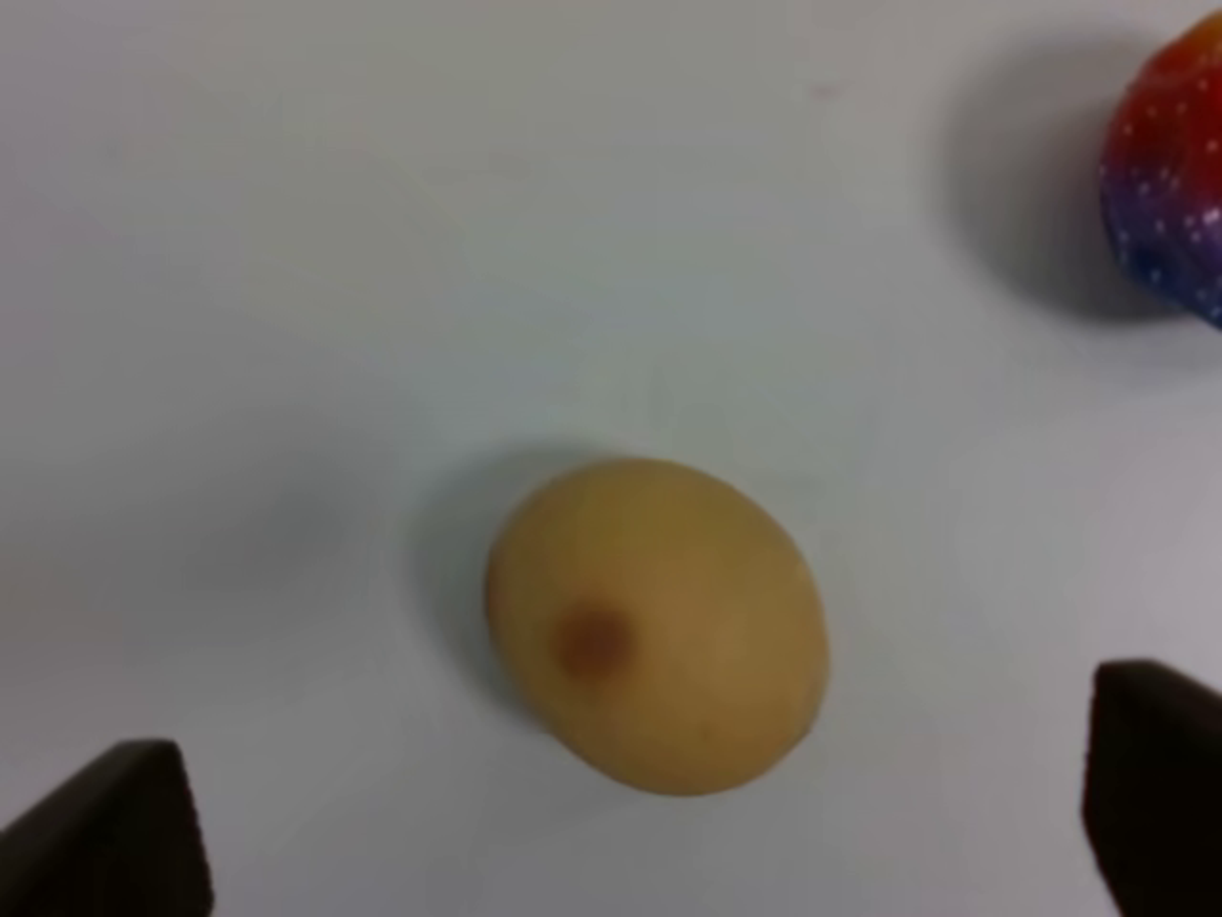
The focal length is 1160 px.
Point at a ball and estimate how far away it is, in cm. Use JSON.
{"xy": [653, 619], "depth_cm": 23.3}
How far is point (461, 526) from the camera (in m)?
0.29
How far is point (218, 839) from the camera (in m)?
0.28
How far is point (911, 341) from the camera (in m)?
0.29
